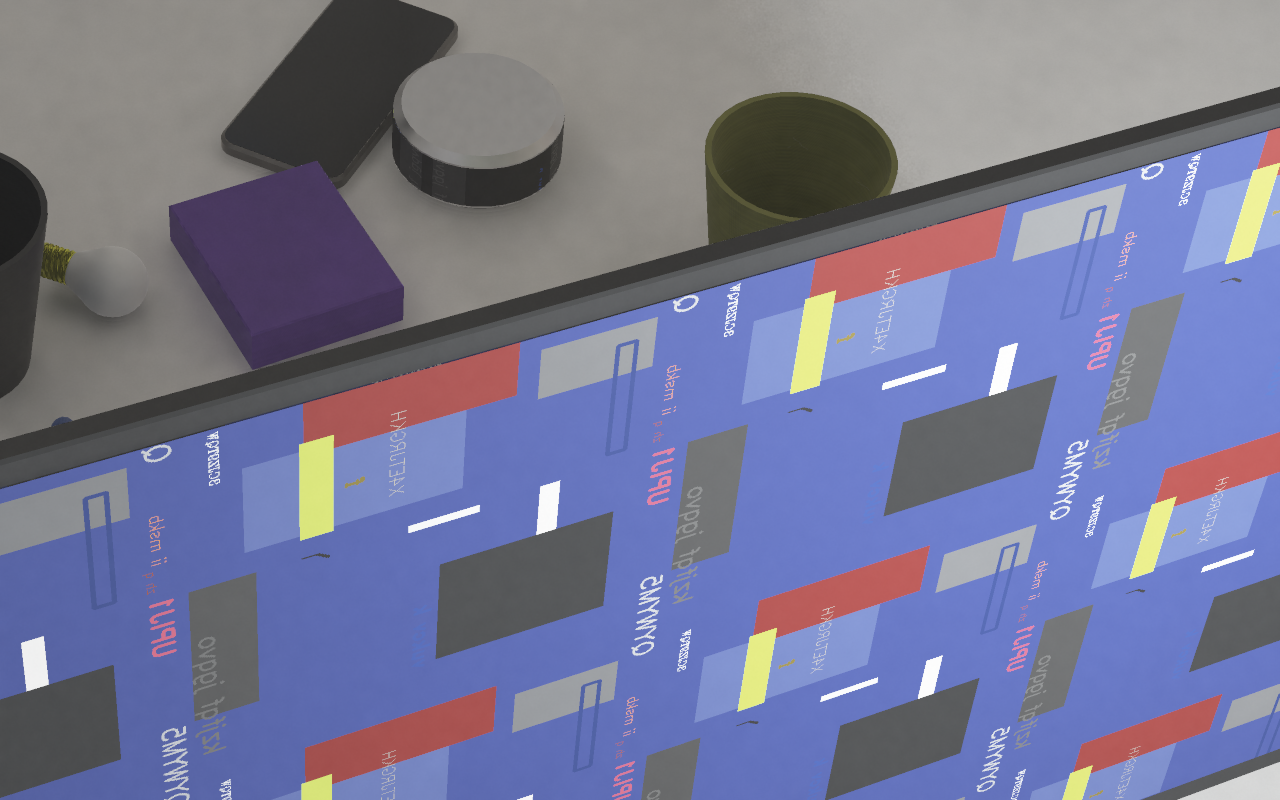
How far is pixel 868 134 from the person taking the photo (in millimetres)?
1404

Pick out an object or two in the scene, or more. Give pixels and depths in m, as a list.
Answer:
- bulb (99, 277): 1.404 m
- phone (337, 87): 1.539 m

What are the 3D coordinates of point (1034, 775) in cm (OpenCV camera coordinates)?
(14.4, 13.7, 110.8)

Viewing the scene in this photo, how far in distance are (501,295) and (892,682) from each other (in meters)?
0.488

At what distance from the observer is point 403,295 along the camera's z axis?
142.8 centimetres

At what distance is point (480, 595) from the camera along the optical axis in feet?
2.882

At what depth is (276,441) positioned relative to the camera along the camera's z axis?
0.791 metres

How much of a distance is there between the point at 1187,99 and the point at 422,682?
0.821 metres

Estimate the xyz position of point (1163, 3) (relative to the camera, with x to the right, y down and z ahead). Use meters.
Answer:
(0.285, -0.216, 1.650)

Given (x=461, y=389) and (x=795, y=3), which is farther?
(x=795, y=3)

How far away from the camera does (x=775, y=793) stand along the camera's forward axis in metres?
1.034

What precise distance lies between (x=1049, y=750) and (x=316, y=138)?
1.891 ft

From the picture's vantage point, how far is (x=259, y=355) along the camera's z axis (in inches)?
55.33

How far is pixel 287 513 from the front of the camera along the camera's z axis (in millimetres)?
814

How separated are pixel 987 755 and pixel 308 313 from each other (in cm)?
45.9

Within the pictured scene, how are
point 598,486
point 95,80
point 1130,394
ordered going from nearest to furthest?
point 598,486 < point 1130,394 < point 95,80

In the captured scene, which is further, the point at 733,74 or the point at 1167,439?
the point at 733,74

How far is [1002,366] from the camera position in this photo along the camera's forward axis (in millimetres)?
914
